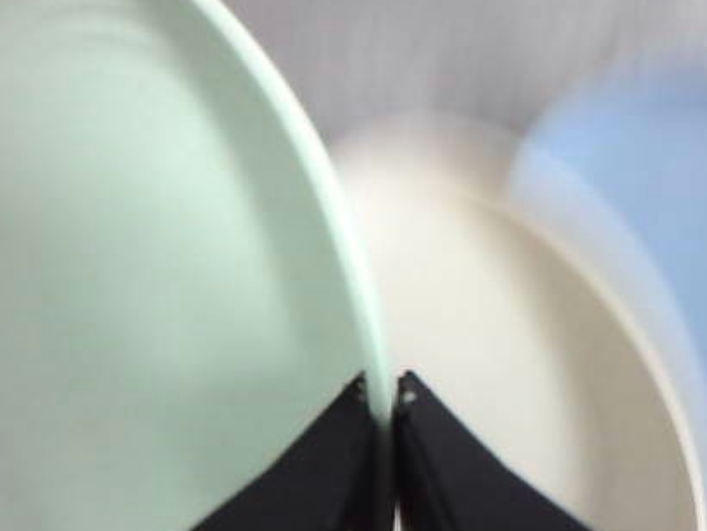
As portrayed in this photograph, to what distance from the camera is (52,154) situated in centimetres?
16.9

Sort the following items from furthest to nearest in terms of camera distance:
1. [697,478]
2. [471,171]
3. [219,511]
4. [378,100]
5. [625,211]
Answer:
[378,100] > [625,211] > [471,171] > [697,478] > [219,511]

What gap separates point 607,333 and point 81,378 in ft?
0.512

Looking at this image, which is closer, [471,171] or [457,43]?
[471,171]

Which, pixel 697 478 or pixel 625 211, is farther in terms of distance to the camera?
pixel 625 211

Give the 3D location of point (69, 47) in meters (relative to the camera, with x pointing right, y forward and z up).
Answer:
(-0.058, 0.162, 0.045)

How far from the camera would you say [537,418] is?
28.1cm

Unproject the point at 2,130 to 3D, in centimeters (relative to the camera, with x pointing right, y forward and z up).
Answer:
(-7.6, 17.3, 2.9)

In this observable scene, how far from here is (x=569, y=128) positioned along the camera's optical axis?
0.385 metres

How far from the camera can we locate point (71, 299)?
0.564 feet

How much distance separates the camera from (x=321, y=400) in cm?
14.6

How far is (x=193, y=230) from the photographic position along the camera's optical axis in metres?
0.157

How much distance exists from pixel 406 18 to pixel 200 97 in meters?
0.420

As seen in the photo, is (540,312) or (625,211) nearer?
(540,312)

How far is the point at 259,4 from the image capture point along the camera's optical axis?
51.1 centimetres

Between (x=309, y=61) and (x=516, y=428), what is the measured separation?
301 millimetres

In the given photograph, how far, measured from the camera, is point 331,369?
144mm

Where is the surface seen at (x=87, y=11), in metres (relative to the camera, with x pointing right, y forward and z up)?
(-0.053, 0.157, 0.051)

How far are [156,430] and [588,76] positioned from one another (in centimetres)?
48.7

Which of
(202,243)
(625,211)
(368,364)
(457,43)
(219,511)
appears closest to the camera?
(219,511)

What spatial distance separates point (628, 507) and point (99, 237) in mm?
184

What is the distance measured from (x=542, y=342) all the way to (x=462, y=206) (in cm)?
5.6

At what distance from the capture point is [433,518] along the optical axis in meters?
0.090
